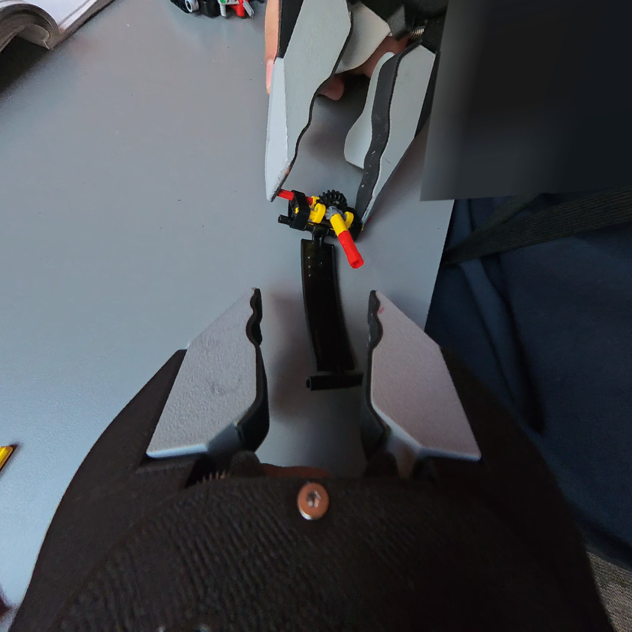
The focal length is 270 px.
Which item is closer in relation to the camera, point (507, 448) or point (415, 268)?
point (507, 448)

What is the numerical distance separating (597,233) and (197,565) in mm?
231

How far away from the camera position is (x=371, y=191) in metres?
0.170

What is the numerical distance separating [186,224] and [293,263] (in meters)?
0.073

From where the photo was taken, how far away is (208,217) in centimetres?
17.6

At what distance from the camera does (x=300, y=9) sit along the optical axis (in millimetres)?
123

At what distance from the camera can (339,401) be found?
0.152 m

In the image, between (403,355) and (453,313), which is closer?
(403,355)

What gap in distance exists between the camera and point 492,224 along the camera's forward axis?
20.1 cm

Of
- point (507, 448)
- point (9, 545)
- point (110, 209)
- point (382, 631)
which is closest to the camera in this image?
point (382, 631)

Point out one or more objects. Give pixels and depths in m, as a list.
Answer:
- short black cross pin (333, 381): 0.147 m
- long curved black plastic blade (325, 325): 0.160 m

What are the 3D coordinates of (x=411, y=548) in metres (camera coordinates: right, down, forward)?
(0.016, 0.039, 0.044)

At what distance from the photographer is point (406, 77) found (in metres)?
0.149

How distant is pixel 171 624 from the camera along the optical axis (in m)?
0.037

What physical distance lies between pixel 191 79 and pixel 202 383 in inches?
10.18

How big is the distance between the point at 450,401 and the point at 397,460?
0.022 meters

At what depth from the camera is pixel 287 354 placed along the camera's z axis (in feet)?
0.511

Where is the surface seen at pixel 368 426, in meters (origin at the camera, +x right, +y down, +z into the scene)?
(0.015, 0.031, 0.074)
